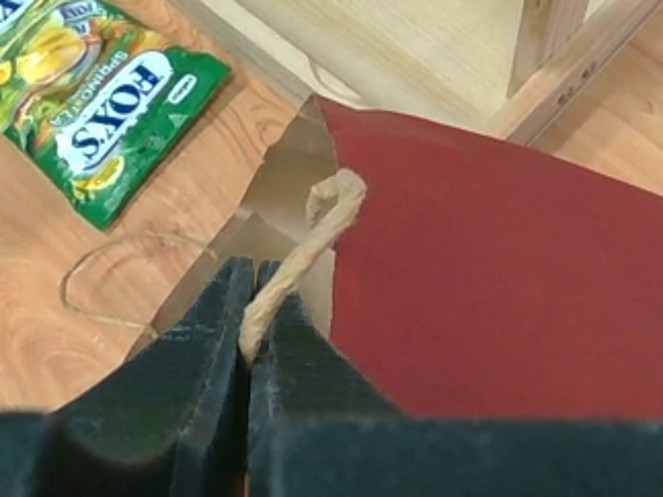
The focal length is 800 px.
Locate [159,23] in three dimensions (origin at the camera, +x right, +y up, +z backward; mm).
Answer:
(-129, 168, -578)

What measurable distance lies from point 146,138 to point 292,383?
18.11 inches

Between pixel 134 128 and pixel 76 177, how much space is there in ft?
0.16

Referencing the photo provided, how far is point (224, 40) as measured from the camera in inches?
21.47

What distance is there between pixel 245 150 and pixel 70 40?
0.496ft

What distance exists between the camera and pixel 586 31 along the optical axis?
0.48m

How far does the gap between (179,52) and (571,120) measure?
26.4cm

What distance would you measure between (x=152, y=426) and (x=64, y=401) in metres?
0.45

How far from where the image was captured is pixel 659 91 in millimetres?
517

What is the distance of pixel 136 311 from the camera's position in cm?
50.5

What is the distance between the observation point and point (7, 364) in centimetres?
50.2

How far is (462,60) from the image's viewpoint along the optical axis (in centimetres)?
53.5

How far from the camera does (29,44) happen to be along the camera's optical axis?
0.55 metres

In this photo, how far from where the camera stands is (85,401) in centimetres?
8.4

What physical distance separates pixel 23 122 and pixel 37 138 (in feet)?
0.06

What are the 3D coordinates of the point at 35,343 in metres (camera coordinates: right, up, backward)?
(-0.188, -0.060, -0.505)

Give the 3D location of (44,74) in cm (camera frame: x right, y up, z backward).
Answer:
(-20.1, 12.1, -53.9)

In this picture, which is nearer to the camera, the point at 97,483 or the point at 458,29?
the point at 97,483

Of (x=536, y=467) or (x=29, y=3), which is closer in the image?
(x=536, y=467)

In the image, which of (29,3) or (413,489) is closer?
(413,489)

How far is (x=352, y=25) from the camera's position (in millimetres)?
554
